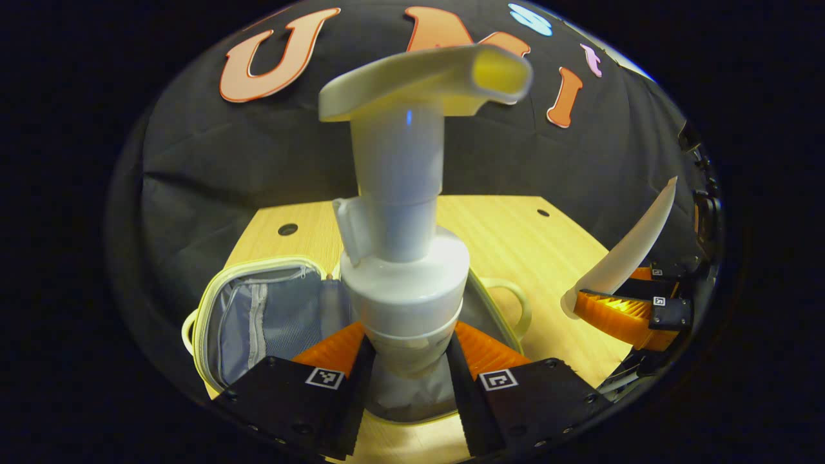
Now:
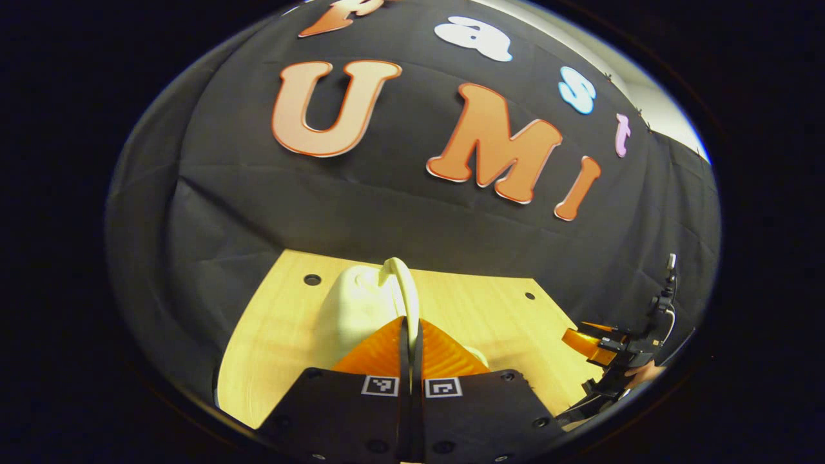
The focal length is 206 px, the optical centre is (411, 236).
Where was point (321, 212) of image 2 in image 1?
[284, 152]
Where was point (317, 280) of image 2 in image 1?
[293, 228]
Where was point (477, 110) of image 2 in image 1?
[429, 24]
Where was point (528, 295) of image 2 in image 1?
[541, 212]
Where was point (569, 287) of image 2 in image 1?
[579, 207]
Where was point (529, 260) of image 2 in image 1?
[532, 169]
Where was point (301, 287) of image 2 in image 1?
[275, 239]
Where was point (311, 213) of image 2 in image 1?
[273, 156]
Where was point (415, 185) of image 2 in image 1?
hidden
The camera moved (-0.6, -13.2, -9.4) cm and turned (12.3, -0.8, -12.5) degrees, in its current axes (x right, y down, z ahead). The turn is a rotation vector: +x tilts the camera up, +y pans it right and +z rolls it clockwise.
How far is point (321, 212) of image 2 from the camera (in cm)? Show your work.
Same point in image 1: (284, 152)
Lens distortion: too large to triangulate
Depth ≈ 54.9 cm
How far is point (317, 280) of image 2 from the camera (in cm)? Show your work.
Same point in image 1: (293, 228)
Lens distortion: too large to triangulate
Depth ≈ 60.9 cm
